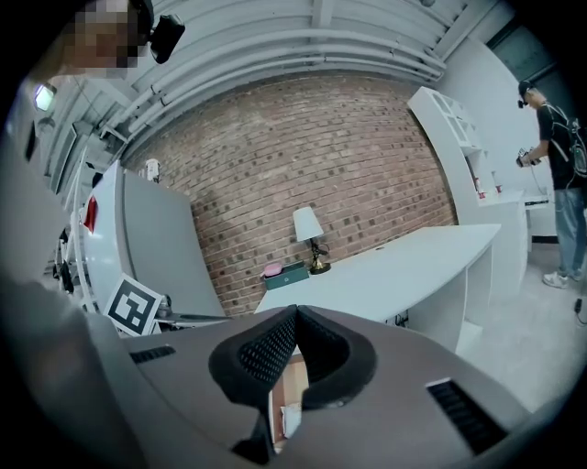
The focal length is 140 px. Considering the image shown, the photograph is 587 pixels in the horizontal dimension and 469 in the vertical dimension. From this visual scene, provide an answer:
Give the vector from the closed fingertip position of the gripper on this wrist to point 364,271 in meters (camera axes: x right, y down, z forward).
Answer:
(0.343, 0.125, 0.519)

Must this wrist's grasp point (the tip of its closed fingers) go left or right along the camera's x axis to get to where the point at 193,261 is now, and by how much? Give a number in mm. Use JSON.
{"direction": "left", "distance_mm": 643}

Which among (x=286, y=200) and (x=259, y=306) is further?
(x=286, y=200)

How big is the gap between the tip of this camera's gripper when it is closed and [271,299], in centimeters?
60.7

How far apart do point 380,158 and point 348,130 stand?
34.8 cm

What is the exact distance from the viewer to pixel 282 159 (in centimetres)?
93.8

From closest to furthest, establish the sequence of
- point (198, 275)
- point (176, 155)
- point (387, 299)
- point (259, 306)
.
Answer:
point (387, 299), point (259, 306), point (198, 275), point (176, 155)

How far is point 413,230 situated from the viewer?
949 millimetres

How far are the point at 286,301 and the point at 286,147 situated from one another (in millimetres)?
1027

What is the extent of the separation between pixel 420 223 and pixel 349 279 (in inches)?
37.26

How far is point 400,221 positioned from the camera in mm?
949

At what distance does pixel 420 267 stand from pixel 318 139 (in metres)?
1.055

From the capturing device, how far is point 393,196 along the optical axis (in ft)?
3.110

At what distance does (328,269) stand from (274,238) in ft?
1.347

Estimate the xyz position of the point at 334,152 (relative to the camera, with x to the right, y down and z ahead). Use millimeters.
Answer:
(292, -631, 942)

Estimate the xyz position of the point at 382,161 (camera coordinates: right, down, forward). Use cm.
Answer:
(71.2, -60.4, 94.7)

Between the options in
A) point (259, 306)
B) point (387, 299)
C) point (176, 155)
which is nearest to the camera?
point (387, 299)

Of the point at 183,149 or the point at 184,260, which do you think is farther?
the point at 183,149

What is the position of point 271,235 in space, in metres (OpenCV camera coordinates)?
(-0.164, 0.004, 0.937)

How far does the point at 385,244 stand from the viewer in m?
0.918

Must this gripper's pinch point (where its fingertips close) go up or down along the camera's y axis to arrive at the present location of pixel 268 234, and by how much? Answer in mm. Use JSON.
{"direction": "up", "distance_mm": 55}

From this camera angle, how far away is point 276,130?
93.7 centimetres

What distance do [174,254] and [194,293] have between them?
0.256 m

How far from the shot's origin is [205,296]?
0.755 metres

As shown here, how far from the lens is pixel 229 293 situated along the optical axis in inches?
36.76

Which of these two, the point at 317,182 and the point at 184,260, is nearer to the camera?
the point at 184,260

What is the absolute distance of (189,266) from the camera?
708 mm
